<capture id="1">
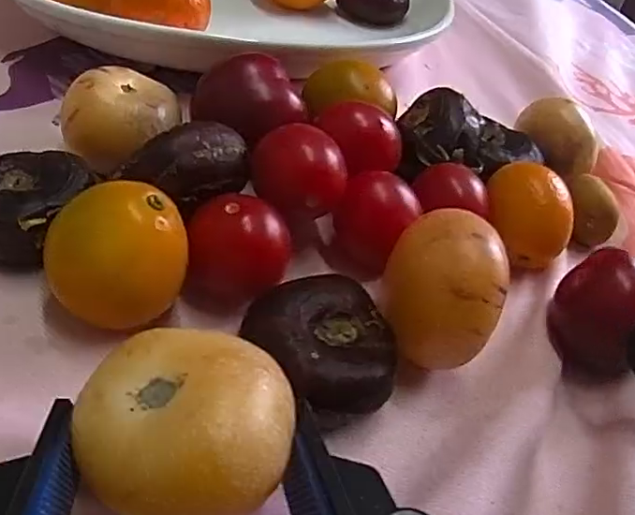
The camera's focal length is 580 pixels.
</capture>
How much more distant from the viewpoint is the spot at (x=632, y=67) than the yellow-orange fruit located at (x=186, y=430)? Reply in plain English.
From the viewpoint, the spot at (x=632, y=67) is farther than the yellow-orange fruit located at (x=186, y=430) by approximately 31.7 centimeters.
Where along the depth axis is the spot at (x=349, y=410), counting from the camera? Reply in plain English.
From where the picture was taken, the spot at (x=349, y=410) is about 13.6 centimeters away.
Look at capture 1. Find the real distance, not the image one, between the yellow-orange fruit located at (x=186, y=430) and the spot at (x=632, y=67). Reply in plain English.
Measured point to point, the yellow-orange fruit located at (x=186, y=430) and the spot at (x=632, y=67) are 46.7 centimeters apart.
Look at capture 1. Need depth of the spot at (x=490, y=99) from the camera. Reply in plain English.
The estimated depth of the spot at (x=490, y=99) from the camera is 29.8 centimeters.
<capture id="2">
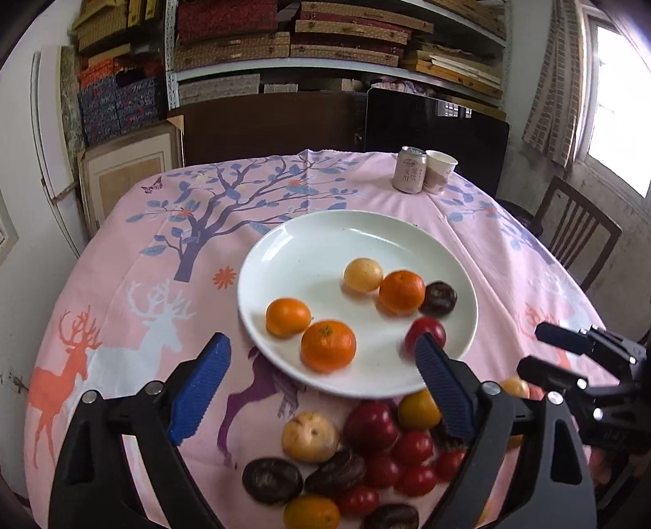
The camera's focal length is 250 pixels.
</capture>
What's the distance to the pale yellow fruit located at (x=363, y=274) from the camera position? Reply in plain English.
The depth of the pale yellow fruit located at (x=363, y=274) is 25.8 centimeters.
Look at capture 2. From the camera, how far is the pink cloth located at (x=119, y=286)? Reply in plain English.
Along the camera's viewing axis, the pink cloth located at (x=119, y=286) is 25.5 centimeters out.
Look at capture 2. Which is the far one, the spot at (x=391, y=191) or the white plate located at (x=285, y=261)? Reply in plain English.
Of the spot at (x=391, y=191) and the white plate located at (x=285, y=261), the one sitting further away is the spot at (x=391, y=191).
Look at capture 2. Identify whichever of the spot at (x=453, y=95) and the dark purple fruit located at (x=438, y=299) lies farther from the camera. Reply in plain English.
Between the spot at (x=453, y=95) and the dark purple fruit located at (x=438, y=299), the one lying at greater depth is the spot at (x=453, y=95).
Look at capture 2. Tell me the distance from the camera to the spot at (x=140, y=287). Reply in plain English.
The estimated depth of the spot at (x=140, y=287) from the camera is 26.1 centimeters.
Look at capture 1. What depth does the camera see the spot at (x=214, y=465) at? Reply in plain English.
Judging by eye, the spot at (x=214, y=465) is 9.2 centimeters from the camera.
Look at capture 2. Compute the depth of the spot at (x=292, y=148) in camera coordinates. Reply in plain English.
The camera's distance to the spot at (x=292, y=148) comes out to 112.4 centimeters.
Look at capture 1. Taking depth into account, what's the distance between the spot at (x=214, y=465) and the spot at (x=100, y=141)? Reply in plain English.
The distance from the spot at (x=214, y=465) to the spot at (x=100, y=141) is 11.9 centimeters.
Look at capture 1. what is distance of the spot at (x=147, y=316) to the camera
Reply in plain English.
The range from the camera to the spot at (x=147, y=316) is 13.8 centimeters.
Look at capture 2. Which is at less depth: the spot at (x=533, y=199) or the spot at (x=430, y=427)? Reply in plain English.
Between the spot at (x=533, y=199) and the spot at (x=430, y=427), the one that comes first in depth is the spot at (x=430, y=427).
